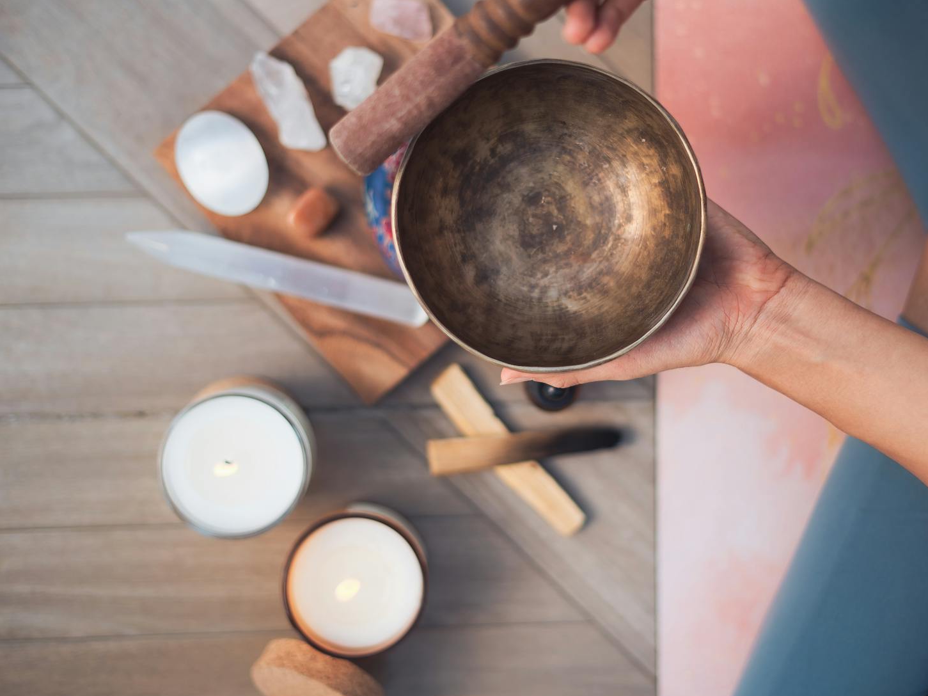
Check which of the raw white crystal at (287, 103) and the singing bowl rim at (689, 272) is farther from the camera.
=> the raw white crystal
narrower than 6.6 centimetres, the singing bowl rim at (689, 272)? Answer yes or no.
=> no
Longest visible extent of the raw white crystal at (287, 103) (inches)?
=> 2.4 inches
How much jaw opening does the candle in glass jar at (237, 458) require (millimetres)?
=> 84 millimetres
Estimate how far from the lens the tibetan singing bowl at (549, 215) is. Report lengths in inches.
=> 18.0 inches
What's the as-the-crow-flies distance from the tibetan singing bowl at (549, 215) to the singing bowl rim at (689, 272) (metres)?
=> 0.081 metres
